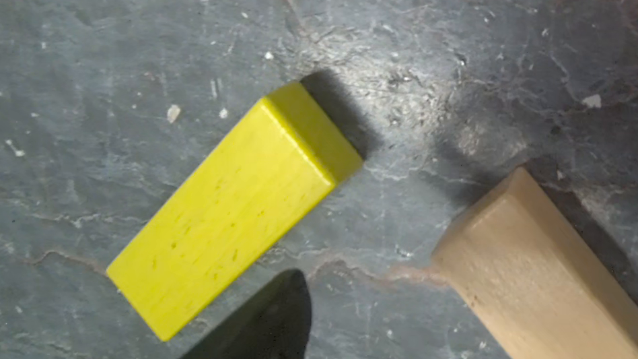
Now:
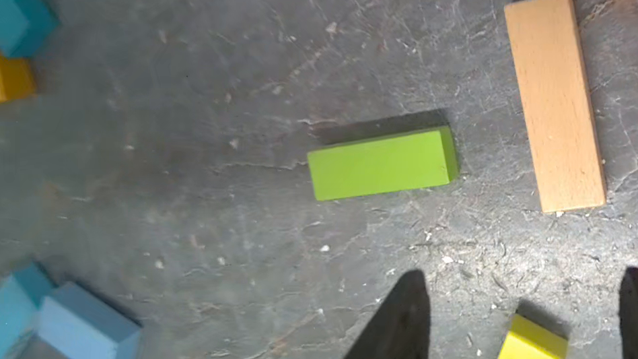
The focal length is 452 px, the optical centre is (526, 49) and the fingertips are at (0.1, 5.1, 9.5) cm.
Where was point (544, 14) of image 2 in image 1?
out of view
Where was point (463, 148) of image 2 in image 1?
out of view
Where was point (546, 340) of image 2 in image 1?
[323, 141]
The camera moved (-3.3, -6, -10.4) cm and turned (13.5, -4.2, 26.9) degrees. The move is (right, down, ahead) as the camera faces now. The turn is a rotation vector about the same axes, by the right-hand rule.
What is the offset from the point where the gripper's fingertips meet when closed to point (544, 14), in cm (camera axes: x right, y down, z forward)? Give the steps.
Same point in image 1: out of view, so can't triangulate
Estimated depth ≈ 20.3 cm
Right of the camera = (x − centre x) × depth ÷ focal length = (544 − 526) × 20.3 ÷ 452 = 0.8 cm
Down from the camera = (y − centre y) × depth ÷ focal length = (14 − 49) × 20.3 ÷ 452 = -1.6 cm
From the fingertips = (right, down, depth) − fingertips = (0.8, -1.6, 20.3) − (0.1, 5.1, 9.5) = (0.7, -6.7, 10.8) cm
Would the fingertips close on that exact spot? no
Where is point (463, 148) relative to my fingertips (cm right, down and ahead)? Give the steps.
Same point in image 1: out of view, so can't triangulate
Estimated depth ≈ 23.1 cm
Right of the camera ≈ -3.2 cm
Down from the camera ≈ 4.7 cm
From the fingertips = (right, down, depth) − fingertips = (-3.2, 4.7, 23.1) − (0.1, 5.1, 9.5) = (-3.3, -0.4, 13.6) cm
Would the fingertips close on that exact spot? no
